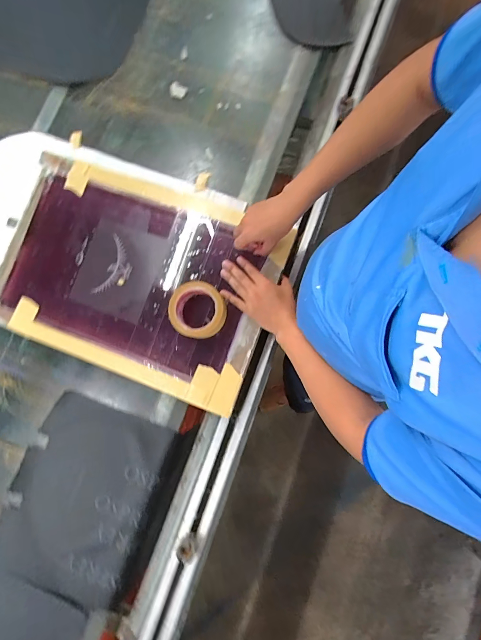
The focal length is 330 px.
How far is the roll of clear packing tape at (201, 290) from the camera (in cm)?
62.8
